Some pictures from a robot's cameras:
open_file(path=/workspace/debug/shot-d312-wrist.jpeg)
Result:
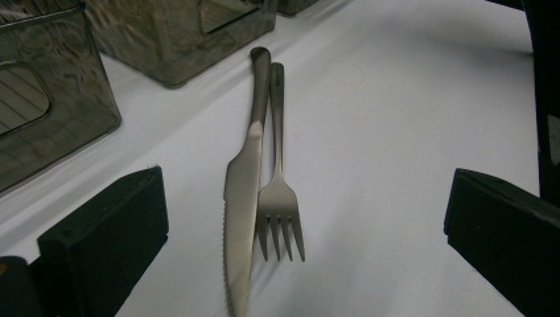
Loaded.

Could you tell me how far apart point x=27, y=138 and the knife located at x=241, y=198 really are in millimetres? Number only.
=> 115
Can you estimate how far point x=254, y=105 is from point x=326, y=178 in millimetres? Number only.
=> 80
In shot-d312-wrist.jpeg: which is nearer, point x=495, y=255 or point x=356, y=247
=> point x=495, y=255
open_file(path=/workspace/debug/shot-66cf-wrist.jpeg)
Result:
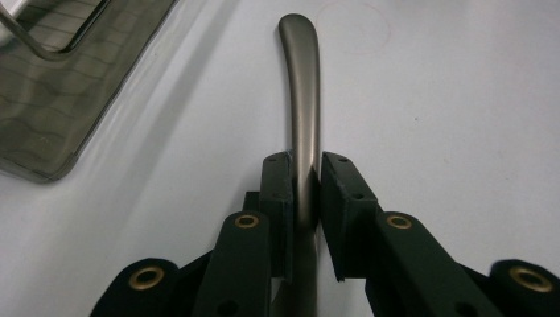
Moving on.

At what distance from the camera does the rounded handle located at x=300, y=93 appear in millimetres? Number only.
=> 121
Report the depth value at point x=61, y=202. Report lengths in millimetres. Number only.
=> 109
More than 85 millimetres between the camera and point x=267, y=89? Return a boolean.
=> true
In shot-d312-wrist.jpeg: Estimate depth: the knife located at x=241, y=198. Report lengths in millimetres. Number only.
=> 166
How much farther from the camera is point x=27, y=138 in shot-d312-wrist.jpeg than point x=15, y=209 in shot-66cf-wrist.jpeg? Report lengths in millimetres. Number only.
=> 38
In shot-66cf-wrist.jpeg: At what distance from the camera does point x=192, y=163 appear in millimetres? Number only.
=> 118
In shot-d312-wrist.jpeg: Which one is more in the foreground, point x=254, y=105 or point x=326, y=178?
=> point x=326, y=178
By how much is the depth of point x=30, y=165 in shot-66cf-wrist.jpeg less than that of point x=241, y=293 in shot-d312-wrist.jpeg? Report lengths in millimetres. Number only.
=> 34
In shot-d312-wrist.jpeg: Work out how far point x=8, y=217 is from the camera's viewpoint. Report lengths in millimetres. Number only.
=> 146
